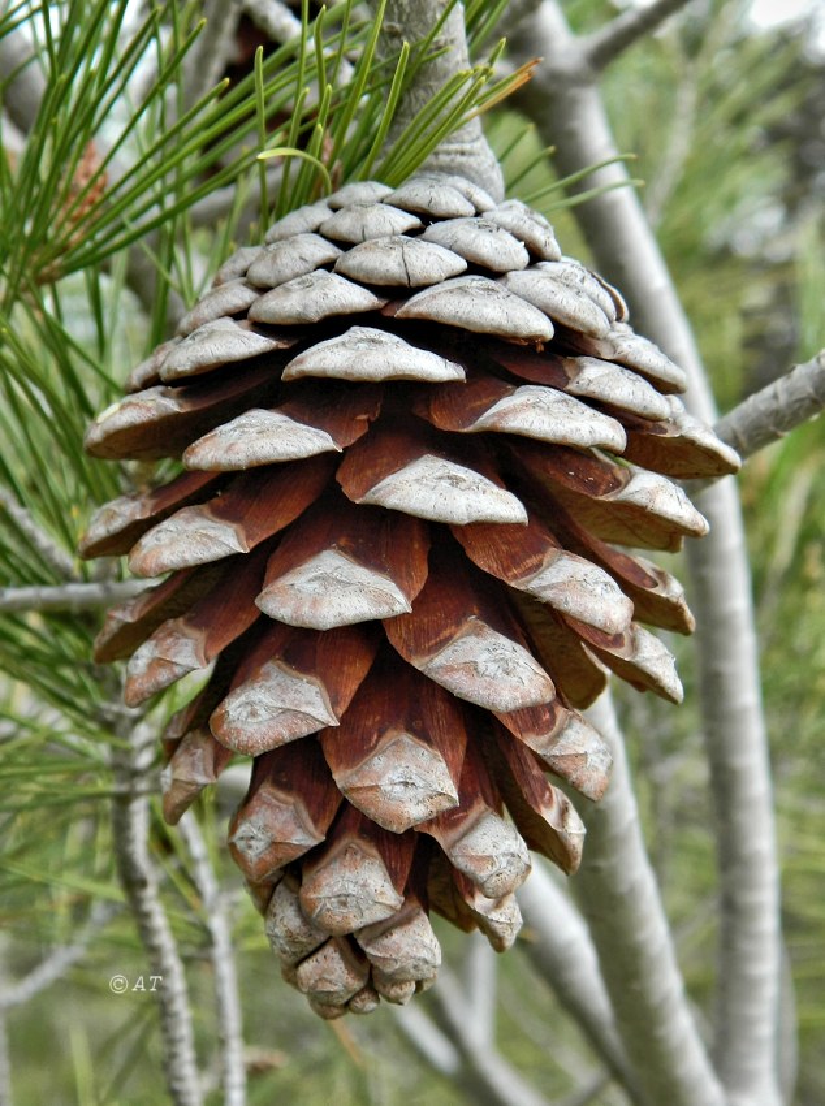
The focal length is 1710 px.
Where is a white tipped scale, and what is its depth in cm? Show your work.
Location: (371, 359)
Opposite edges: (293, 358), (462, 368)
Apparent span = √((462 − 293)² + (368 − 358)²) = 169 px
True span ≈ 1.9 cm
Distance = focal length × true span ÷ apparent span = 1710 × 1.9 ÷ 169 = 19.2 cm
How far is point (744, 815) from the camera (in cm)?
33.0
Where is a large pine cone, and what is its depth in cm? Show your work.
Location: (401, 561)
Opposite edges: (362, 1010), (433, 177)
Apparent span = √((433 − 362)² + (1010 − 177)²) = 836 px
True span ≈ 9.7 cm
Distance = focal length × true span ÷ apparent span = 1710 × 9.7 ÷ 836 = 19.8 cm
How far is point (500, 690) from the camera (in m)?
0.188
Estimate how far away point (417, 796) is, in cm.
18.9
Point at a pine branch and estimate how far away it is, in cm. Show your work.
Location: (151, 910)
Opposite edges: (124, 711), (186, 1105)
Apparent span = √((186 − 124)² + (1105 − 711)²) = 399 px
True span ≈ 6.3 cm
Distance = focal length × true span ÷ apparent span = 1710 × 6.3 ÷ 399 = 27.0 cm
